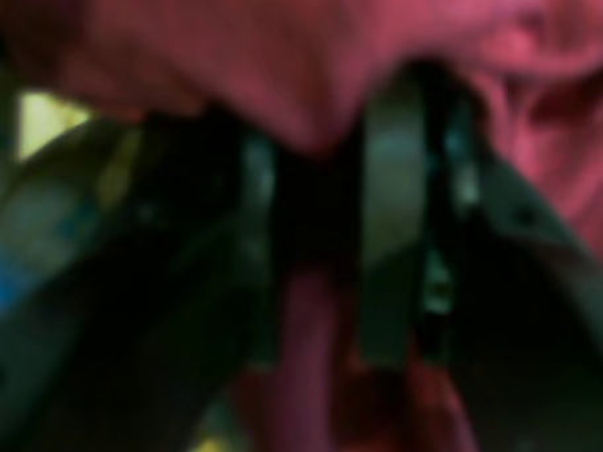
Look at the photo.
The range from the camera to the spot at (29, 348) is 70 millimeters.
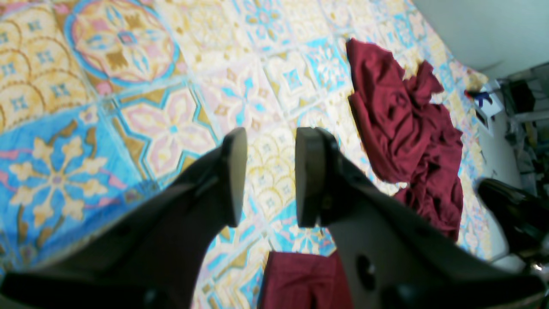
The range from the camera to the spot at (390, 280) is 63 millimeters.
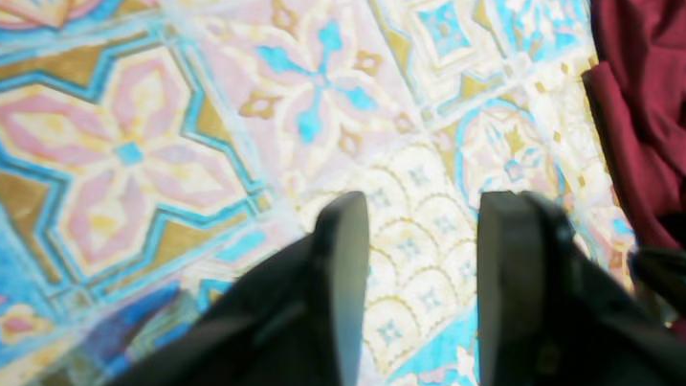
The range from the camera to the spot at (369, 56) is 269 millimeters.
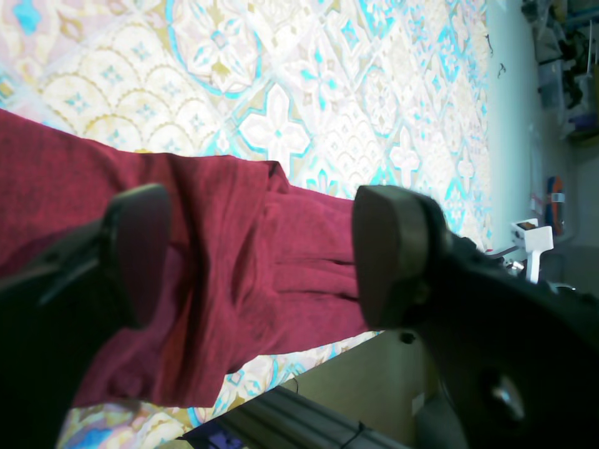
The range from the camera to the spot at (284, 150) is 309 millimeters.
